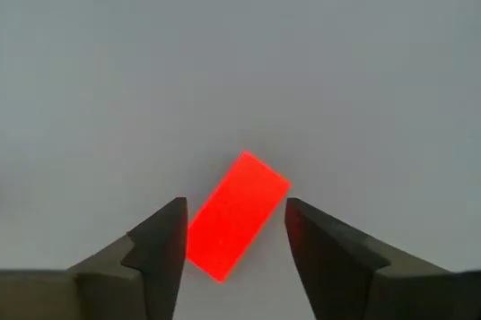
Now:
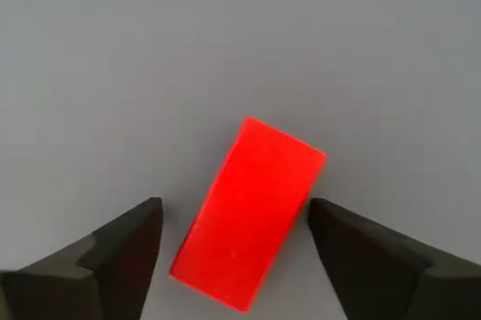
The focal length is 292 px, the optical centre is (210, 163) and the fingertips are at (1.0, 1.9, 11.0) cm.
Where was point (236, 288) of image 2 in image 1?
[218, 264]
